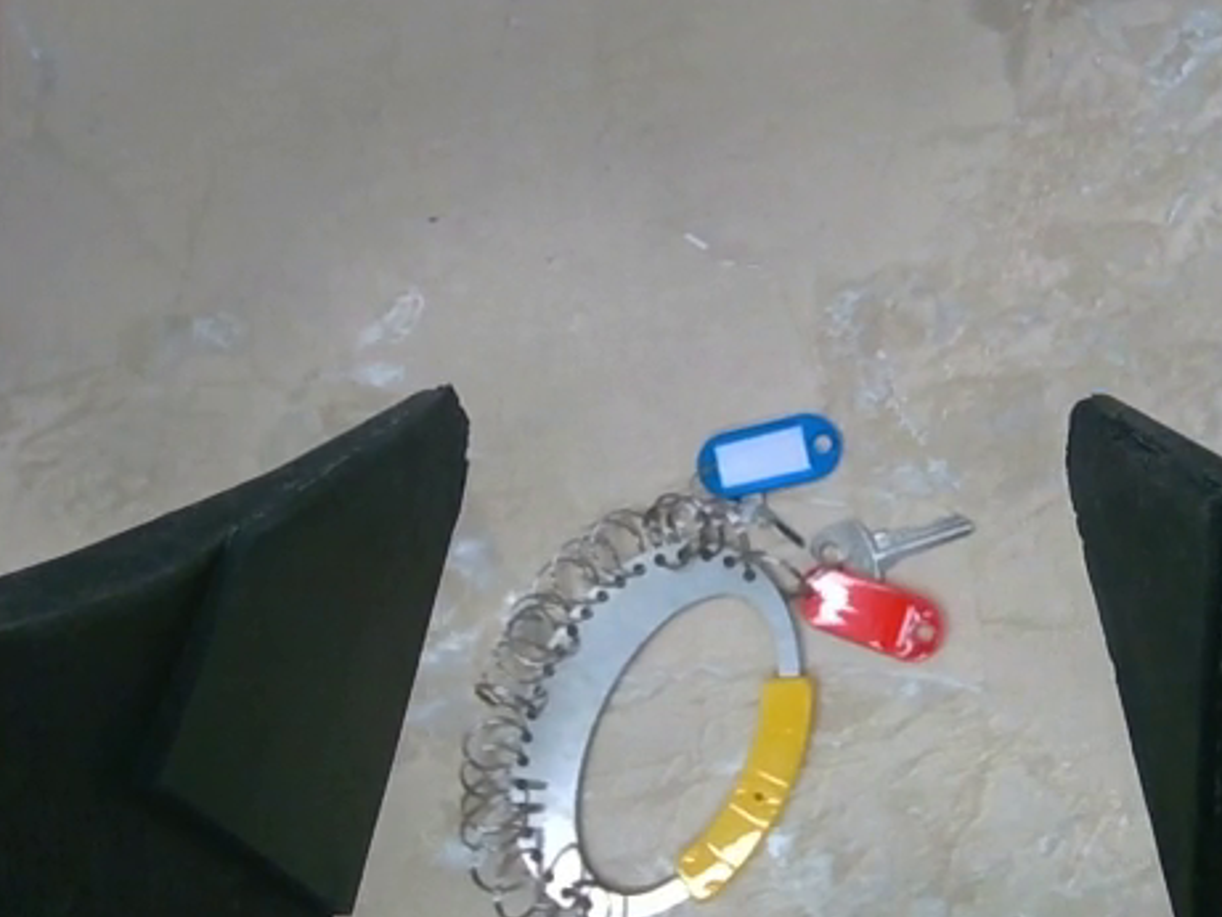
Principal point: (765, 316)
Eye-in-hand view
### Please provide the camera-relative position of the red key as an (x, y, z) triple in mm, using the convention x right, y down, z forward.
39, 98, 337

